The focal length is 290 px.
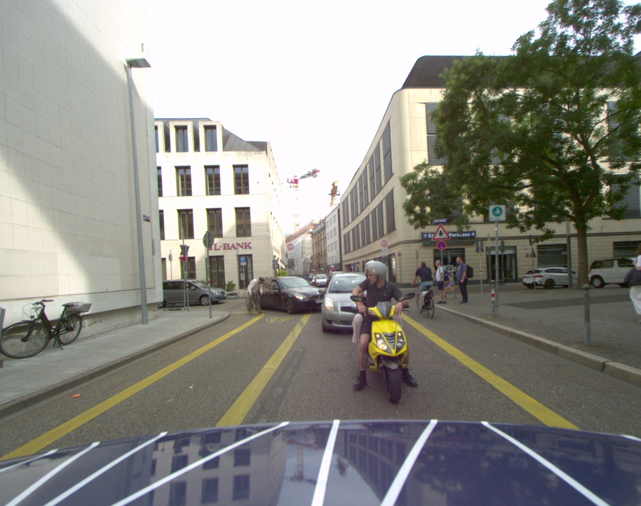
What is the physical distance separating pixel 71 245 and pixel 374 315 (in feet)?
25.6

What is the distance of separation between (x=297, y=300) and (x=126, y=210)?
625 cm

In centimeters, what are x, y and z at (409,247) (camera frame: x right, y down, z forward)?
(813, -43, 2555)

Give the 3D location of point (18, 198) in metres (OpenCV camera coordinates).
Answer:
(-6.09, -1.07, 6.37)

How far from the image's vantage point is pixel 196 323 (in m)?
10.5

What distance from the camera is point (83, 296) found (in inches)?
303

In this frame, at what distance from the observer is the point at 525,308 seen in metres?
9.00

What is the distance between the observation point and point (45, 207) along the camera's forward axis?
6.92 m

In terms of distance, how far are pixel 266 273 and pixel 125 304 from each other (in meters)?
16.0

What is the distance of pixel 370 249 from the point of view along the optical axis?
41133 mm

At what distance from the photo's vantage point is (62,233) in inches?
287

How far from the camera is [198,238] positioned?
83.0ft

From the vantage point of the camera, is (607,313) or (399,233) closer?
(607,313)

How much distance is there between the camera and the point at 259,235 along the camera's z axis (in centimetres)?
2537

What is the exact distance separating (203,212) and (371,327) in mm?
24693

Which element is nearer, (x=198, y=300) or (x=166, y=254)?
(x=198, y=300)

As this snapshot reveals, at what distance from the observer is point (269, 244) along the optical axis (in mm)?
25306

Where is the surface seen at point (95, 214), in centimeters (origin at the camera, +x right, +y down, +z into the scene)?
(-612, -101, 843)

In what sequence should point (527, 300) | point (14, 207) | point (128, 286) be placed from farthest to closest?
point (527, 300) > point (128, 286) > point (14, 207)

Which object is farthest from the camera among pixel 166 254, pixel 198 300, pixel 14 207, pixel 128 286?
pixel 166 254

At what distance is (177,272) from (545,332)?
25537mm

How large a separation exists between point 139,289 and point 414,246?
2136 centimetres

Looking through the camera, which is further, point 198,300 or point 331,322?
point 198,300
